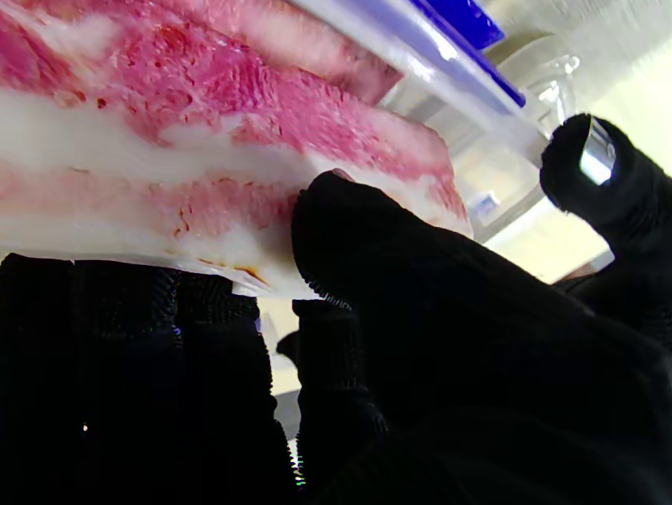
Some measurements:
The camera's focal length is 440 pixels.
What is the distance between the camera and the bacon slice at (105,122)?
a. 0.265 m
b. 0.146 m
c. 0.044 m
d. 0.080 m
Answer:
d
What is the distance between the camera and the spot at pixel (629,42)?
a. 0.246 m
b. 0.121 m
Answer:
a
What is the distance between the camera and the spot at pixel (555,115)?
a. 0.263 m
b. 0.136 m
Answer:
a
What is the distance between the camera and the spot at pixel (114,132)?
a. 0.134 m
b. 0.223 m
c. 0.048 m
d. 0.080 m
Answer:
d
What is the distance between the camera and the spot at pixel (603,172)?
a. 0.404 m
b. 0.126 m
c. 0.071 m
d. 0.226 m
Answer:
b
